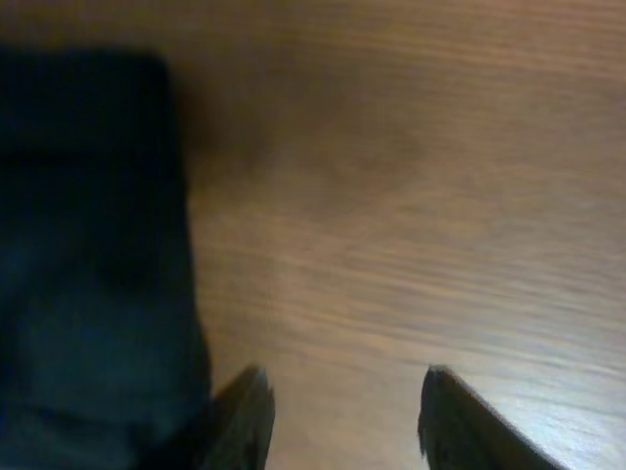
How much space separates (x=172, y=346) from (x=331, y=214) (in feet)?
0.256

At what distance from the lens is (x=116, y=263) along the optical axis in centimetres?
16.0

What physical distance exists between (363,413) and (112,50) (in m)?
0.156

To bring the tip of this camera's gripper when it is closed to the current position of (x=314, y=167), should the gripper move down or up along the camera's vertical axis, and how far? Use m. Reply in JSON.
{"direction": "up", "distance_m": 0.057}

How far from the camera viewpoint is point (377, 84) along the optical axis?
0.134m

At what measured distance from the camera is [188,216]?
0.156m

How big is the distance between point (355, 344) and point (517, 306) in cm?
5.6

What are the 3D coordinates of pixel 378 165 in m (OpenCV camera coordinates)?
(0.022, -0.023, 0.138)

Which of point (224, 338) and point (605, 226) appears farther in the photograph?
point (224, 338)

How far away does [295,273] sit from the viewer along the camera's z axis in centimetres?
15.0

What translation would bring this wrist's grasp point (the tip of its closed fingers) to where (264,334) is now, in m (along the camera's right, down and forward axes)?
(-0.025, 0.002, 0.062)

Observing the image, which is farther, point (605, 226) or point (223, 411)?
point (605, 226)

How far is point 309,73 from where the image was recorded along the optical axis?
0.139m

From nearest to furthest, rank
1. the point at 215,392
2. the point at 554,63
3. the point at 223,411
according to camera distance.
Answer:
the point at 223,411 < the point at 554,63 < the point at 215,392

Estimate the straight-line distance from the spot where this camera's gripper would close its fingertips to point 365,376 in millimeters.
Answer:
59

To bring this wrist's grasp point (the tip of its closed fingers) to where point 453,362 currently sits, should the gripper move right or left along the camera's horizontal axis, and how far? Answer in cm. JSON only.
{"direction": "right", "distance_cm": 4.1}

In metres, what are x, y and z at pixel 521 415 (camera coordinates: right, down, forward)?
(0.071, 0.062, 0.140)

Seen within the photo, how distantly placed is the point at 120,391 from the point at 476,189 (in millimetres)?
151

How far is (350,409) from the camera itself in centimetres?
15.4

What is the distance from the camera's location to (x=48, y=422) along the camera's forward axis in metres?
0.179

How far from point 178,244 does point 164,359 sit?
4.4 cm

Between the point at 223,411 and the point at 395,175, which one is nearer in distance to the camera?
the point at 223,411

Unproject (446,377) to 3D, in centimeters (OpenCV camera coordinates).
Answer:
(2.7, 2.8, 8.3)

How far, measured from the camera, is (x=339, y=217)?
0.471 ft

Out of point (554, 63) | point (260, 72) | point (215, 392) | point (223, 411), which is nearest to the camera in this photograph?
point (223, 411)

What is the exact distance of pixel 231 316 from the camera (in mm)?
159
